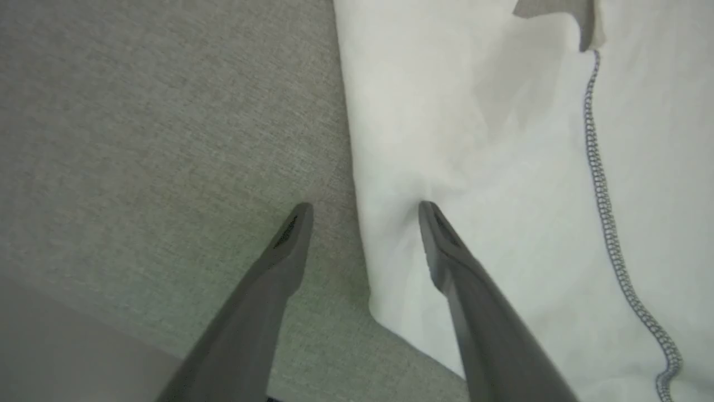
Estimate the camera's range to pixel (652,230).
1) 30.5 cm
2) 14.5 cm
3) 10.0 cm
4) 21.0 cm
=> 2
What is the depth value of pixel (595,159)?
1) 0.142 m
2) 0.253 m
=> 1
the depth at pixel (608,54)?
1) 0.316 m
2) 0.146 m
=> 2
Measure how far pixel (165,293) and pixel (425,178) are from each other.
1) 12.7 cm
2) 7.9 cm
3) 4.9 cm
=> 1
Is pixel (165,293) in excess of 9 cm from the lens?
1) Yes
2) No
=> 1
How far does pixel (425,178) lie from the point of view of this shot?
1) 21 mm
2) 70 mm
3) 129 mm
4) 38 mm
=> 3
